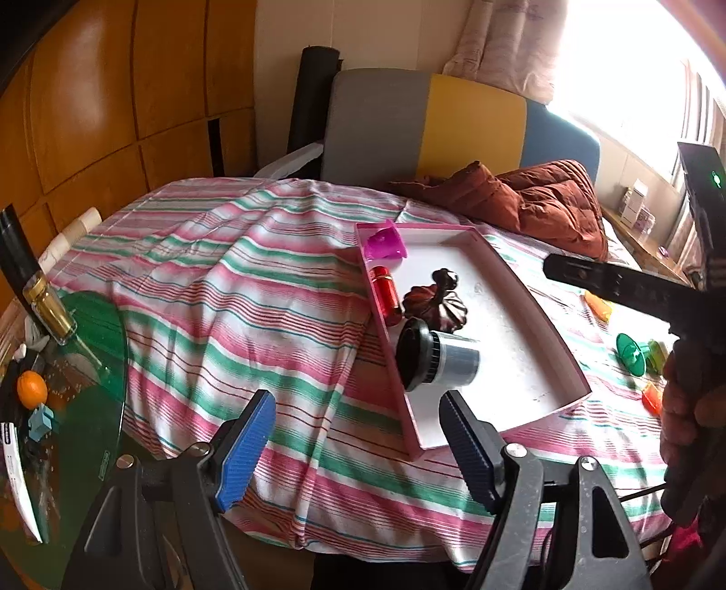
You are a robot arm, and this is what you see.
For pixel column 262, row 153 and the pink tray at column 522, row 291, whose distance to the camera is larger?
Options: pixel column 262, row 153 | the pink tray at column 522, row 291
pixel column 262, row 153
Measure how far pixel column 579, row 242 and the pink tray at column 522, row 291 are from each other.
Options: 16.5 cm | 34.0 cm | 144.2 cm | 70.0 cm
34.0 cm
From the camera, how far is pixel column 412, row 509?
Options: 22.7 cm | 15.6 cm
15.6 cm
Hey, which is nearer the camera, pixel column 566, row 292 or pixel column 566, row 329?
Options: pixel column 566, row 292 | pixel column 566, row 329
pixel column 566, row 329
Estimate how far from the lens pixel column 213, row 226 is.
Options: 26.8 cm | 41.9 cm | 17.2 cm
41.9 cm
